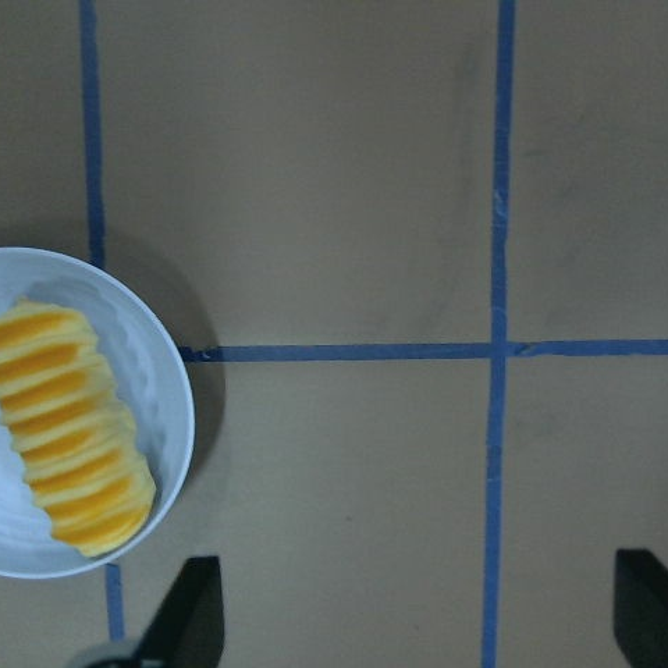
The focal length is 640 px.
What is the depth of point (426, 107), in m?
0.385
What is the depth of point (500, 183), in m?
0.392
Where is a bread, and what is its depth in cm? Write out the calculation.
Pixel: (64, 416)
Opposite edges: (19, 301), (117, 545)
Span in pixels = √((117 − 19)² + (545 − 301)²) = 263 px
Actual span ≈ 15.1 cm
Depth = focal length × actual span ÷ span in pixels = 640 × 15.1 ÷ 263 = 36.7 cm
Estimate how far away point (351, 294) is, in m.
0.399
